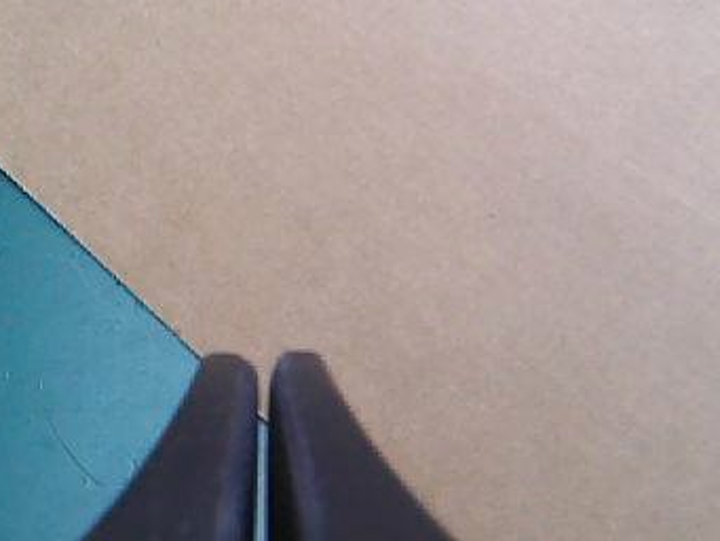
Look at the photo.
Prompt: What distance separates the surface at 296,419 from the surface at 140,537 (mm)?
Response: Around 24 millimetres.

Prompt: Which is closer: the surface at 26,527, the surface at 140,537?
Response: The surface at 140,537.

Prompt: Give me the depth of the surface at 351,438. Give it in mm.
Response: Around 98 millimetres.

